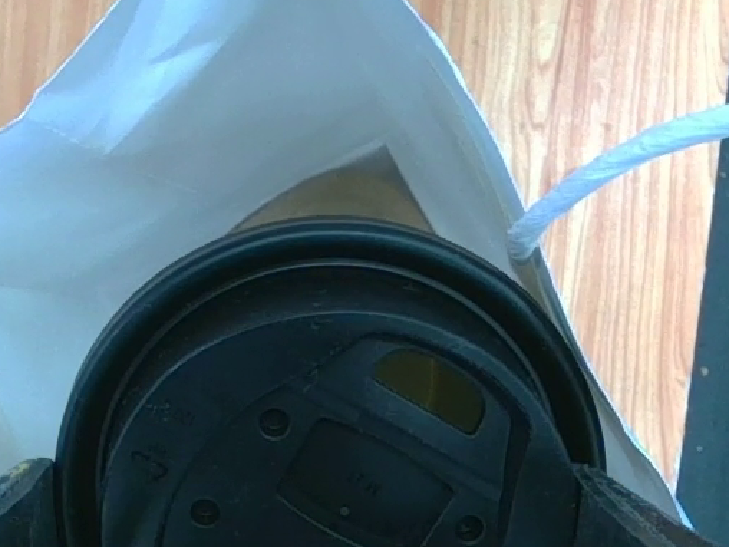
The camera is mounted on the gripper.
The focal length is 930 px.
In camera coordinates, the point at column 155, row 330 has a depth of 13.6 cm.
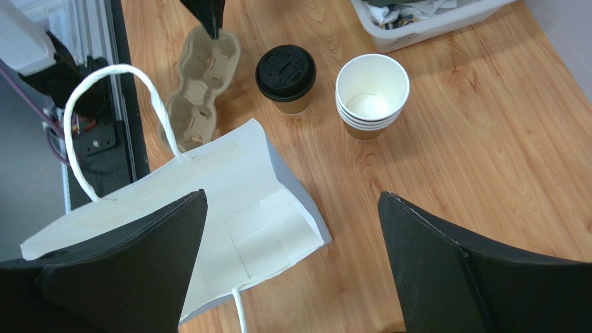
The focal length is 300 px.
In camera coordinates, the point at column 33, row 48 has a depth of 40.3 cm.
